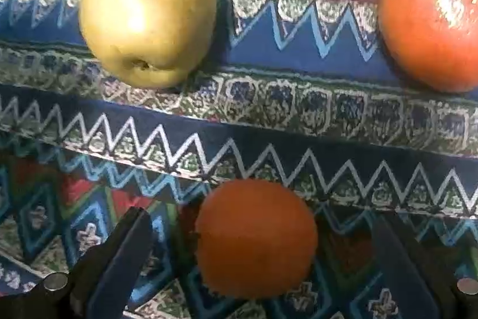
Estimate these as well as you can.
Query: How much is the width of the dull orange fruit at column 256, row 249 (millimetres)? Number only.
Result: 42
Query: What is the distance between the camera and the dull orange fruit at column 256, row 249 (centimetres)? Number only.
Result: 11
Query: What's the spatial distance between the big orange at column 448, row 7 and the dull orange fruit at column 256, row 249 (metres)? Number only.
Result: 0.11
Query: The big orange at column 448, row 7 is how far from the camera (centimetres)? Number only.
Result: 11
